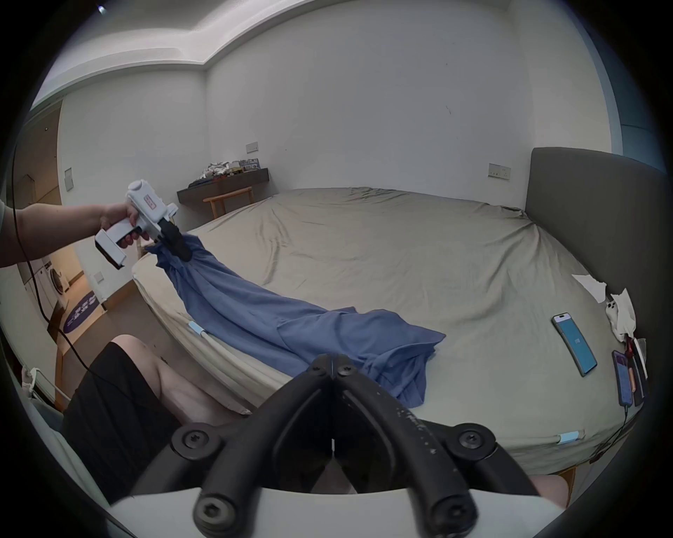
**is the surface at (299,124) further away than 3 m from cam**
Nope.

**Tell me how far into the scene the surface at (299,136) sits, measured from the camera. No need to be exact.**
1.4 m.

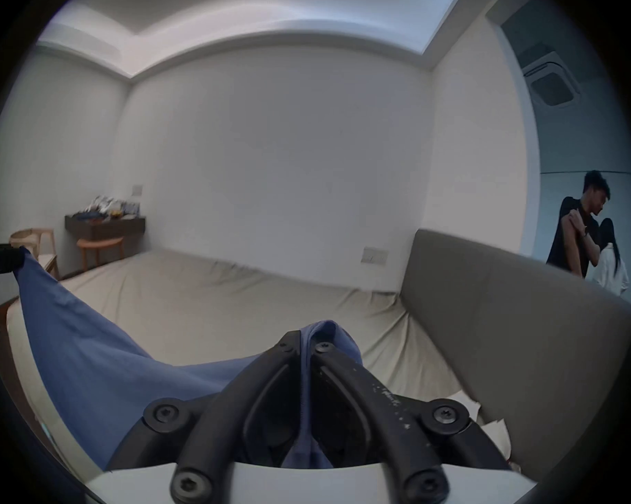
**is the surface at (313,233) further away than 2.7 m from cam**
Nope.

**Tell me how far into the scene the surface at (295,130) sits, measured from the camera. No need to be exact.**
1.1 m.

